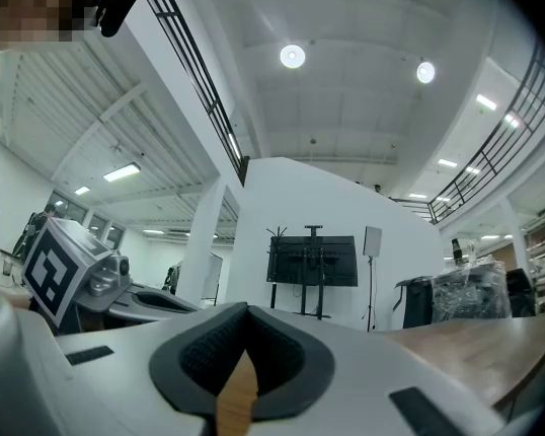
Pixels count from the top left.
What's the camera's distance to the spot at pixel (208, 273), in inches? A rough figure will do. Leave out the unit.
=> 105
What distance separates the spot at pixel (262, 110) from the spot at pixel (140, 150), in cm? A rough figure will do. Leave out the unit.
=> 363
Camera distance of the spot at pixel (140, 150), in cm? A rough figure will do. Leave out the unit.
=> 174
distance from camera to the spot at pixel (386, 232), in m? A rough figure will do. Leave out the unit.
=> 2.37
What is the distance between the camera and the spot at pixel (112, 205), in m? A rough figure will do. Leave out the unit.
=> 3.07
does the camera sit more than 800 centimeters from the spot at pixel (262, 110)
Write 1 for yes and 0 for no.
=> 0
